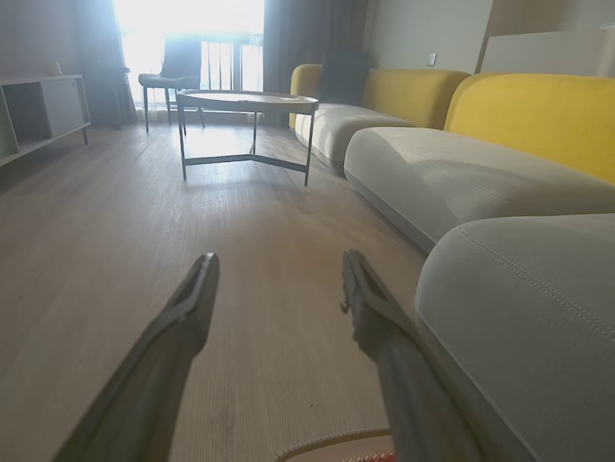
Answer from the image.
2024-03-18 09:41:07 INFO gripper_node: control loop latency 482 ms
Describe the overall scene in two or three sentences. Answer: This is a low view across a living room with a wood-look floor, with two gripper fingers in the foreground. A grey and yellow sofa runs along the right side, a round table stands ahead, and a low cabinet is on the left. Bright light comes through a curtained window at the back, where a chair also stands.
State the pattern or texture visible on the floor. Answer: Wood grain
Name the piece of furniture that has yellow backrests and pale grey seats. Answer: A sofa
Is it more than 0.9 m from the camera to the round coffee table near 248,102? (yes/no) Answer: yes
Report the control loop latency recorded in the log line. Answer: 482 ms
the depth at the point at 14,172? Answer: 1.62 m
